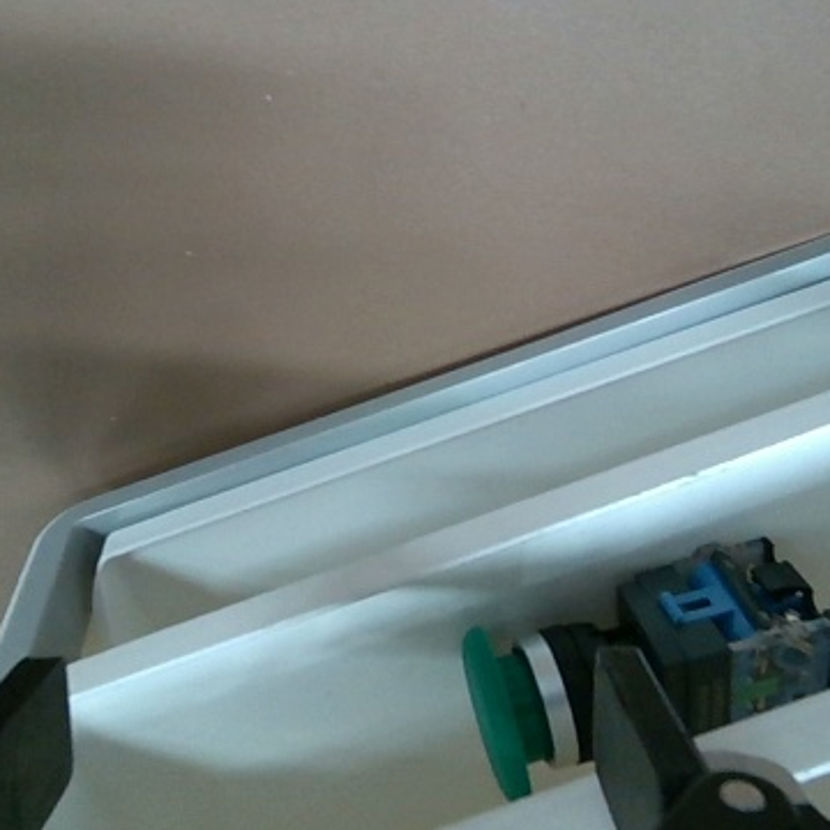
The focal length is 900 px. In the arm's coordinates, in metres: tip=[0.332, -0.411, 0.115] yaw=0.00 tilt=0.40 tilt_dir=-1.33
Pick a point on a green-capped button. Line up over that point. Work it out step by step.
Green-capped button: at (515, 706)
Going straight down, the gripper lands at: (316, 352)
Gap right in the picture ≈ 0.037 m
Gap up in the picture ≈ -0.026 m
Picture right, in the arm's axes = (cos(yaw), sin(yaw)) = (cos(0.00), sin(0.00)) = (1.000, 0.000)
Picture up, in the arm's axes = (-sin(yaw), cos(yaw)) = (0.000, 1.000)
Move = gap right × picture right + gap up × picture up = 0.037 × (1.000, 0.000) + (-0.026) × (0.000, 1.000) = (0.037, -0.026) m
Target = tip + move = (0.332, -0.411) + (0.037, -0.026) = (0.369, -0.437) m
Distance to move = √(0.037² + (-0.026)²) = 0.045 m
Lined up already (within 0.02 m)? 0.045 ≥ 0.02, so no
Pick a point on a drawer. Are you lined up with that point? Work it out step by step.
Drawer: at (344, 697)
Going straight down, the gripper lands at: (316, 352)
Gap right in the picture ≈ 0.001 m
Gap up in the picture ≈ -0.037 m
Picture right, in the arm's axes = (cos(yaw), sin(yaw)) = (cos(0.00), sin(0.00)) = (1.000, 0.000)
Picture up, in the arm's axes = (-sin(yaw), cos(yaw)) = (0.000, 1.000)
Move = gap right × picture right + gap up × picture up = 0.001 × (1.000, 0.000) + (-0.037) × (0.000, 1.000) = (0.001, -0.037) m
Target = tip + move = (0.332, -0.411) + (0.001, -0.037) = (0.333, -0.448) m
Distance to move = √(0.001² + (-0.037)²) = 0.037 m
Lined up (within 0.02 m)? 0.037 ≥ 0.02, so no
